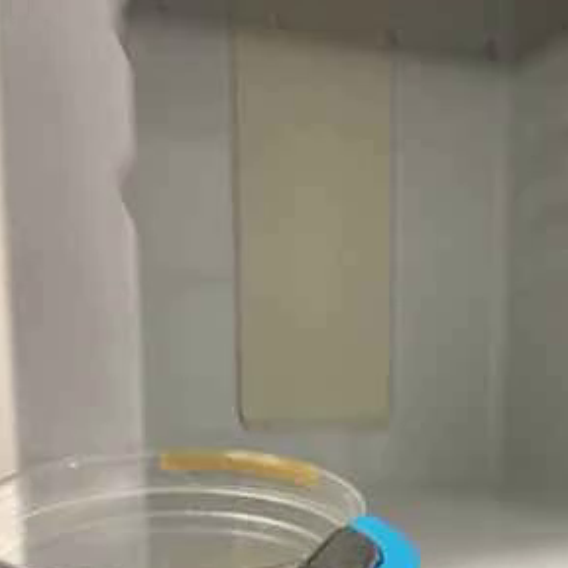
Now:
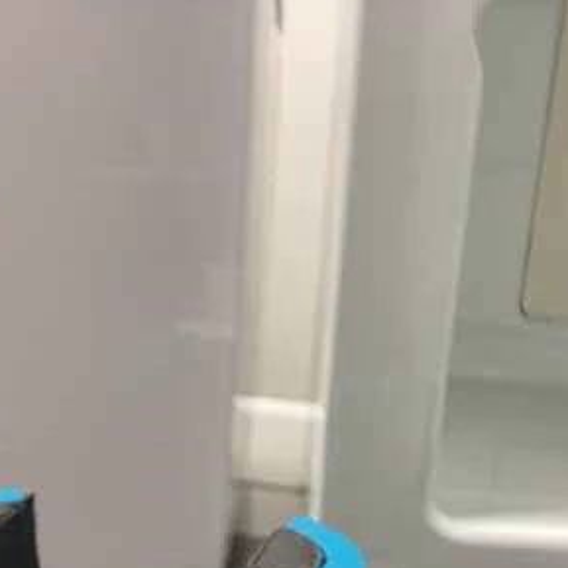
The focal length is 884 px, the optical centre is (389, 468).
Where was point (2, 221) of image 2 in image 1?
out of view
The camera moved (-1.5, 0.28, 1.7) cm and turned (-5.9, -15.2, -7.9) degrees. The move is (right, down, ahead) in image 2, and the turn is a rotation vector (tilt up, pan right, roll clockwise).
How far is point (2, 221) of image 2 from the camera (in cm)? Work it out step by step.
In image 1: out of view, so can't triangulate
Depth by eye ≈ 25.6 cm
